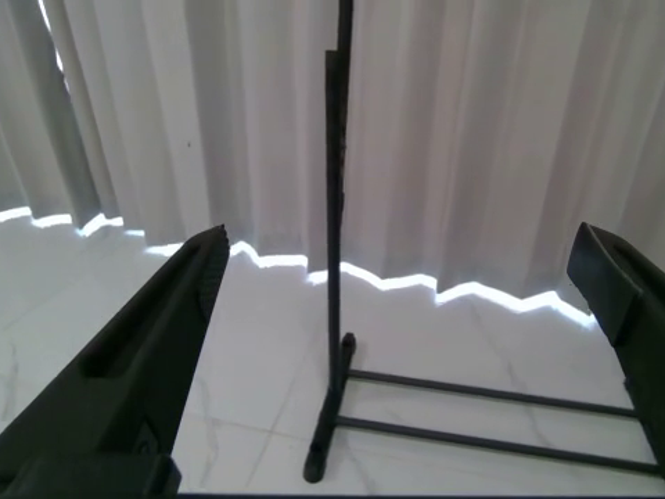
How far back from the lens is point column 506, row 266? Reply in plain English. Answer: In camera coordinates, point column 506, row 266 has a depth of 1.37m.
What's the length of the vector from point column 86, row 103 to point column 7, row 90? Reply in plain English. Answer: Going straight from point column 86, row 103 to point column 7, row 90 covers 0.24m.
Work out how far point column 7, row 90 is from the camera's viewpoint. Reply in plain English. Answer: The depth of point column 7, row 90 is 1.50m.
